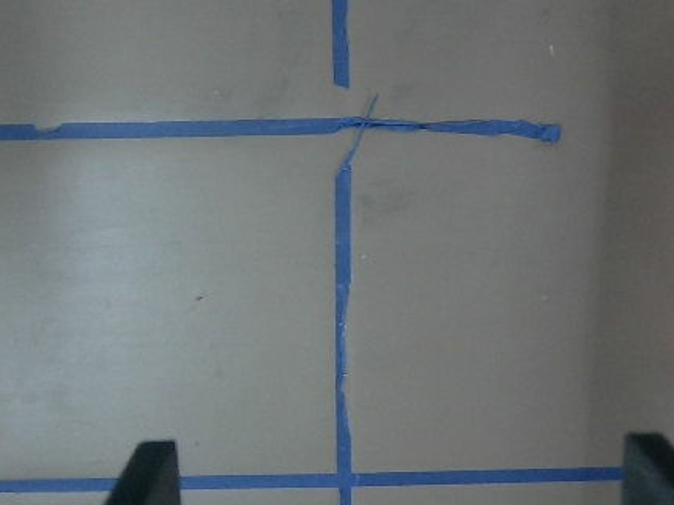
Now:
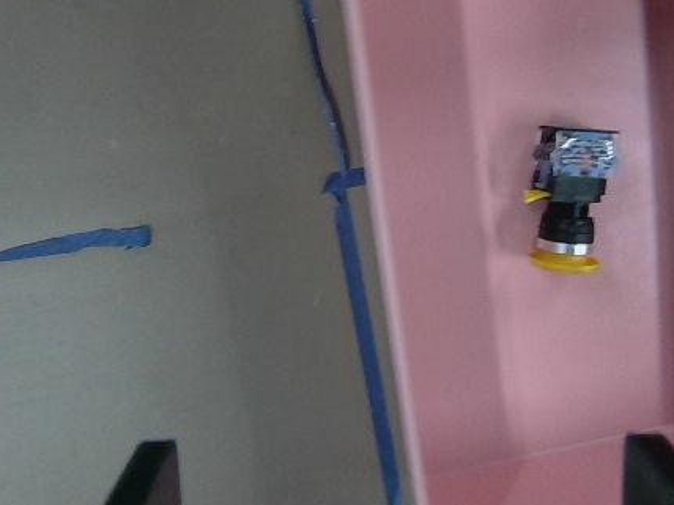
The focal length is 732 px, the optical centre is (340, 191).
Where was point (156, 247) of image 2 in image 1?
[561, 145]
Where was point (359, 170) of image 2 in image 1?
out of view
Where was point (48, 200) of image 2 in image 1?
[485, 87]
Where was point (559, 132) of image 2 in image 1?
out of view
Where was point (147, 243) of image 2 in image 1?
[555, 140]
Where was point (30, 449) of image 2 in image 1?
[410, 298]
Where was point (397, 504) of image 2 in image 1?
out of view
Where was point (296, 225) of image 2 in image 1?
out of view
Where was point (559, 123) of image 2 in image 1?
out of view
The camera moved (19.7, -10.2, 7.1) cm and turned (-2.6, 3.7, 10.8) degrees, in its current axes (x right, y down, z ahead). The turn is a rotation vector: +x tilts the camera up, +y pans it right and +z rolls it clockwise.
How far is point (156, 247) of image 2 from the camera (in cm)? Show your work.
Same point in image 1: (561, 145)
Lens distortion: small
Corrected for the turn = (561, 145) rotated by (2.6, -3.7, -10.8) degrees = (496, 77)
Shift in x = 496 − 156 = 340 px
Pixels from centre = 496 − 340 = 156 px
Depth = (focal length × move right − pixels from centre × move ahead) ÷ shift = (732 × 19.7 − 156 × 7.1) ÷ 340 = (14420.4 − 1107.6) ÷ 340 = 13312.8 ÷ 340 = 39.2 cm
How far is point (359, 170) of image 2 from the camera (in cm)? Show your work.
Same point in image 1: out of view, so can't triangulate
Estimated depth ≈ 39.1 cm
